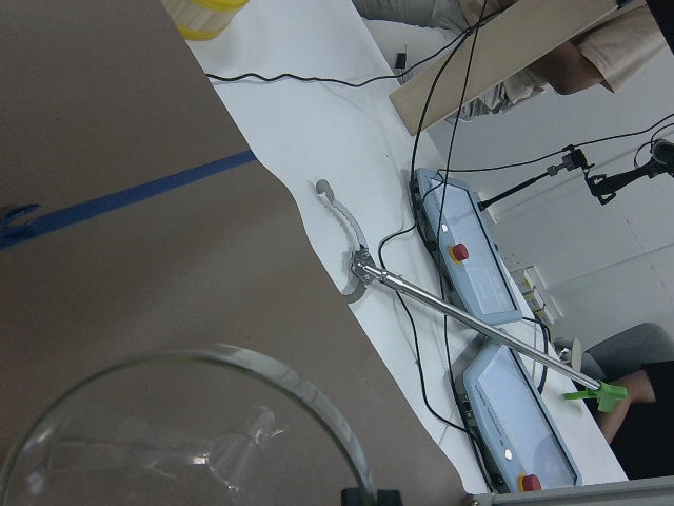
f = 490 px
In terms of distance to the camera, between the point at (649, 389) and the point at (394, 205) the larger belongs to the point at (649, 389).
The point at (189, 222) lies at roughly 340 millimetres from the camera.
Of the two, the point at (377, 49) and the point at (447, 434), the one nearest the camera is the point at (447, 434).
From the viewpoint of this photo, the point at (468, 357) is 793 millimetres away.
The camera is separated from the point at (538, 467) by 742 millimetres.
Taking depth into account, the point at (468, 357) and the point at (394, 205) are 278 millimetres apart.
